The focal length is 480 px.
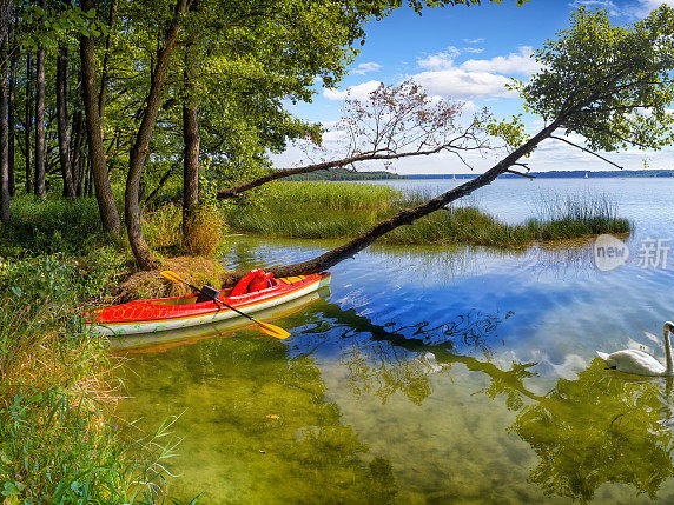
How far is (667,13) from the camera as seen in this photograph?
7.16 meters

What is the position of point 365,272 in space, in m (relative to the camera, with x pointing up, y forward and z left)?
(-0.49, 11.68, -0.73)

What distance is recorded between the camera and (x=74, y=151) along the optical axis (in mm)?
16938

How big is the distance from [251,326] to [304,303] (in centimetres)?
152

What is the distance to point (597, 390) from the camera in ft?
17.6

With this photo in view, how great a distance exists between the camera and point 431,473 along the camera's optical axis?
3.98 meters

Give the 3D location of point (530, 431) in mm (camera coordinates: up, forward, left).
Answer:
(-1772, 4565, -1917)

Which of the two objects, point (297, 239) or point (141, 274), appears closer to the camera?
point (141, 274)

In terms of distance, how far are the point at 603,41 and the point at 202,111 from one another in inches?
410

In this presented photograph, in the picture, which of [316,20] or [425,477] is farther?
[316,20]

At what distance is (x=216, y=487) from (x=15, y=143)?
27601 millimetres

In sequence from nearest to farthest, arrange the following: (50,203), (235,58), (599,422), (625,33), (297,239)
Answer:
1. (599,422)
2. (625,33)
3. (235,58)
4. (50,203)
5. (297,239)

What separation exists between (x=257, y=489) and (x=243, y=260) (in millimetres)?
9589

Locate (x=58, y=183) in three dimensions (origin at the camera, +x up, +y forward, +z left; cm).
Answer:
(332, 2437, 1322)

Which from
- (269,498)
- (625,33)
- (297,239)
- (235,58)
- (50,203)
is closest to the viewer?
(269,498)

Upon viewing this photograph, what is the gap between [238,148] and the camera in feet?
43.2

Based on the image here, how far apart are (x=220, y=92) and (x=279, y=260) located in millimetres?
4899

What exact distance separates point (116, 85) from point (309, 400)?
1442 cm

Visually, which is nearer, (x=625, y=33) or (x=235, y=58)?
(x=625, y=33)

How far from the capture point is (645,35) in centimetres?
730

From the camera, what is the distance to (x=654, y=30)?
23.9ft

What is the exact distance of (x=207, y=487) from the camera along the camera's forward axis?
389cm

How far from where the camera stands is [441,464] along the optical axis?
411cm
